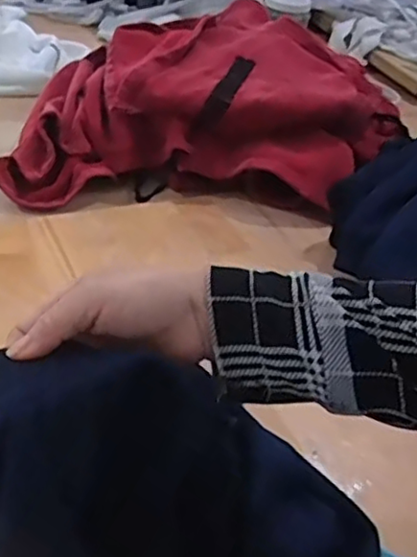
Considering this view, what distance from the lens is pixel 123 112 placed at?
2.596 feet

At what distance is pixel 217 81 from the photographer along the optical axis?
802 millimetres

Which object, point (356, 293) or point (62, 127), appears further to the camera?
point (62, 127)

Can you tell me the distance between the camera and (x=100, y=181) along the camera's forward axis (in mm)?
791

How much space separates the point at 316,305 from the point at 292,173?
43.6cm

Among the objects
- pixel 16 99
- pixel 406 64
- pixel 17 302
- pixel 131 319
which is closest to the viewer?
pixel 131 319

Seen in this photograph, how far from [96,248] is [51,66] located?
1.505 ft

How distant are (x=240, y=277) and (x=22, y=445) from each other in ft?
0.490

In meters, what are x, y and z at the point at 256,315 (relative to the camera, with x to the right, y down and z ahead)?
(0.027, 0.021, 0.373)

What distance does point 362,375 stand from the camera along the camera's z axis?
0.359m

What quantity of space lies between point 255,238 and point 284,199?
0.071m

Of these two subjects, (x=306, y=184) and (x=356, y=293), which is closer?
(x=356, y=293)

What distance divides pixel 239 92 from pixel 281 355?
487mm

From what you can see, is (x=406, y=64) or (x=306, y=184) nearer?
(x=306, y=184)

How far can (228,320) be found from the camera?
37.6 centimetres

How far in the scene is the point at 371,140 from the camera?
2.958 feet

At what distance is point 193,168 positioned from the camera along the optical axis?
31.30 inches

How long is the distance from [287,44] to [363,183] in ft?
0.806

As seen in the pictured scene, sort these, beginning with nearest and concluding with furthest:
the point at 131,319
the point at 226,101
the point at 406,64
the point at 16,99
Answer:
the point at 131,319
the point at 226,101
the point at 16,99
the point at 406,64

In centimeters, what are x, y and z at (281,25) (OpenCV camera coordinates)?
(10.2, -35.4, 88.6)

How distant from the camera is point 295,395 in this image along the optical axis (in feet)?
1.245

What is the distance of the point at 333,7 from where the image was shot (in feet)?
4.539

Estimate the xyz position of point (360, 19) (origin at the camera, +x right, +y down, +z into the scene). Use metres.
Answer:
(0.317, -0.536, 1.317)
